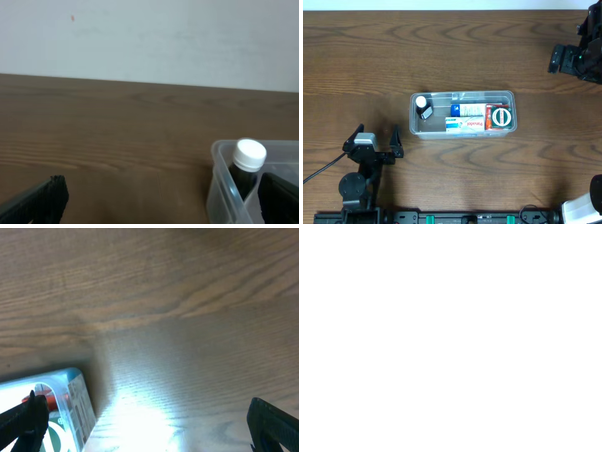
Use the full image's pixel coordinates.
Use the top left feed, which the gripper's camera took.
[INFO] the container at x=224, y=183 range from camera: 19 cm
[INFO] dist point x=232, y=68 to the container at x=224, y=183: 48 cm
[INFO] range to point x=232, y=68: 59 cm
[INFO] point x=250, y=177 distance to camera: 20 cm
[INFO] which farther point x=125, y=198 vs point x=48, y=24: point x=48, y=24
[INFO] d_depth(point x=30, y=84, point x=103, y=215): 31 cm
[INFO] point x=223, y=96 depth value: 58 cm
